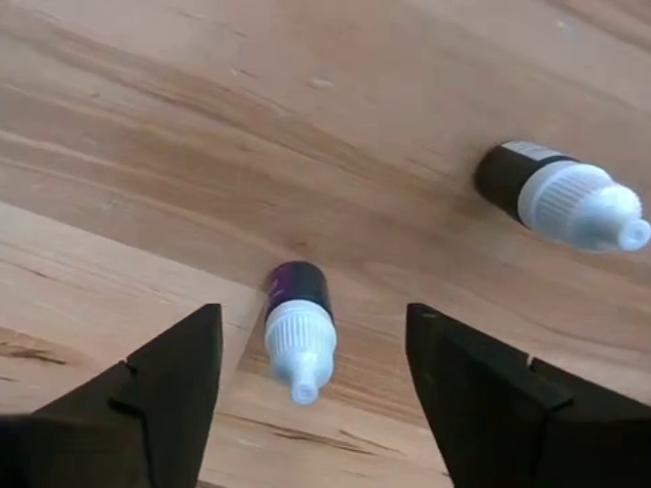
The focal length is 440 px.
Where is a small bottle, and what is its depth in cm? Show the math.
Position in the image: (560, 195)
Edges: (551, 237), (580, 161)
Size in the image = sqrt((580 - 551)^2 + (237 - 161)^2) = 81 px
Physical size: about 1.7 cm
Distance from the camera = focal length * physical size / size in the image = 440 * 1.7 / 81 = 9.2 cm
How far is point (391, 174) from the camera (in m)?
0.124
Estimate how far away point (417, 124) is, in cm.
11.9
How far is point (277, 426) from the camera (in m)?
0.161
